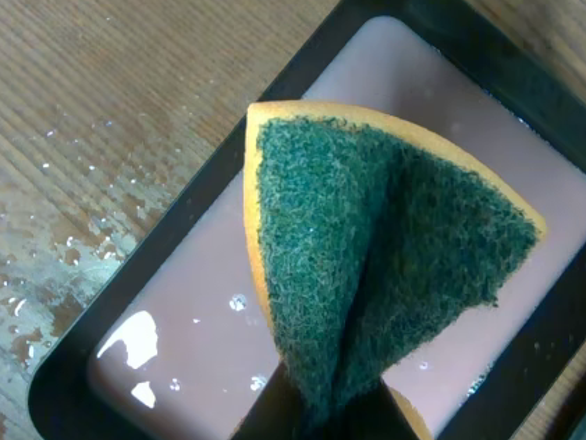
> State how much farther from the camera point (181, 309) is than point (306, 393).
166 millimetres
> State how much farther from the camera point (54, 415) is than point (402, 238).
128 millimetres
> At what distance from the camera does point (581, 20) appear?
240 millimetres
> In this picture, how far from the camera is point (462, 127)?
237 millimetres
